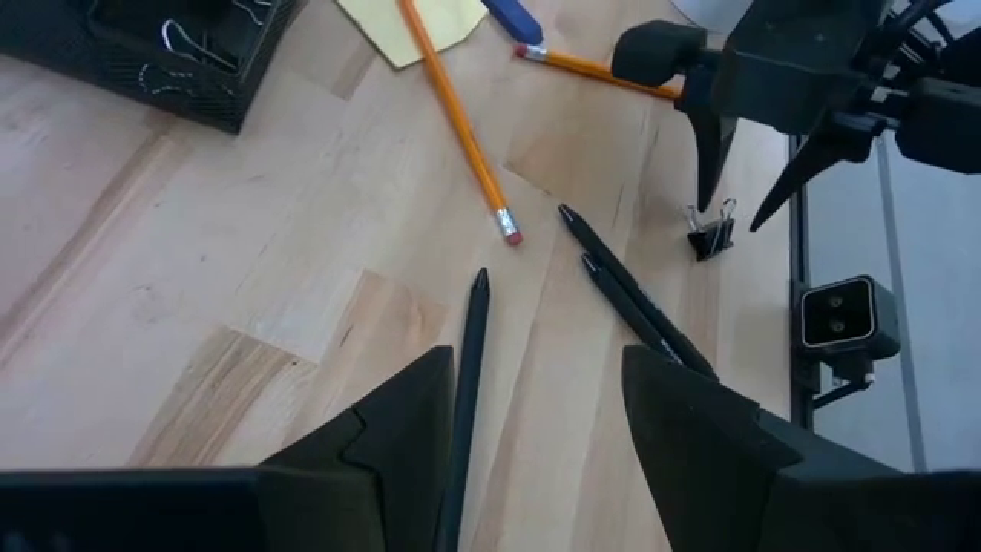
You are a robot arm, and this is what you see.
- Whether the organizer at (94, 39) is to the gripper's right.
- no
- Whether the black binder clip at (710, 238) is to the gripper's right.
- yes
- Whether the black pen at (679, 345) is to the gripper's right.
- yes
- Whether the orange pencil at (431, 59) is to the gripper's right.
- no
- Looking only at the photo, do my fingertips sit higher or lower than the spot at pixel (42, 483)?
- higher
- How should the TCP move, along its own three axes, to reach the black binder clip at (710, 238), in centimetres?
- 13.0 centimetres to the right; 2.9 centimetres down; 21.8 centimetres forward
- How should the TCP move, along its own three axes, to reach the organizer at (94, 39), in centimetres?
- 15.8 centimetres to the left; 7.7 centimetres up; 10.3 centimetres forward
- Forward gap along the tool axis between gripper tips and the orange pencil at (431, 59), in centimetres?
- 21.0 centimetres
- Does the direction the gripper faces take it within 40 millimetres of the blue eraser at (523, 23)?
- no
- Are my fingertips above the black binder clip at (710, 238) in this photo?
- no
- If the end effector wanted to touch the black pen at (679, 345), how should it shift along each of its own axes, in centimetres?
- 9.4 centimetres to the right; 7.6 centimetres down; 15.6 centimetres forward
